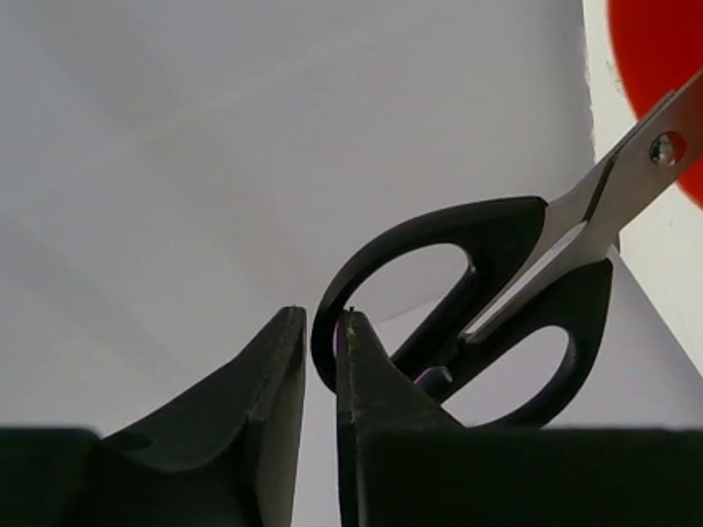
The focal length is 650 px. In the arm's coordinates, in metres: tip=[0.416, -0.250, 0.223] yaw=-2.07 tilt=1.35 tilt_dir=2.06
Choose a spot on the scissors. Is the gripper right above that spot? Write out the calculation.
Scissors: at (506, 236)
Going straight down, the gripper lands at: (481, 261)
Error right in the picture ≈ -0.002 m
Error up in the picture ≈ -0.005 m, ignoring height (the point only appears above the landing spot because of the viewpoint)
Picture right, in the arm's axes = (cos(yaw), sin(yaw)) = (cos(-2.07), sin(-2.07)) = (-0.479, -0.878)
Picture up, in the arm's axes = (-sin(yaw), cos(yaw)) = (0.878, -0.479)
Move = error right * picture right + error up * picture up = -0.002 * (-0.479, -0.878) + (-0.005) * (0.878, -0.479) = (-0.003, 0.004) m
Target = tip + move = (0.416, -0.250) + (-0.003, 0.004) = (0.413, -0.246) m
Length of the move = sqrt((-0.003)^2 + 0.004^2) = 0.005 m
Lined up (within 0.02 m)? 0.005 < 0.02, so yes
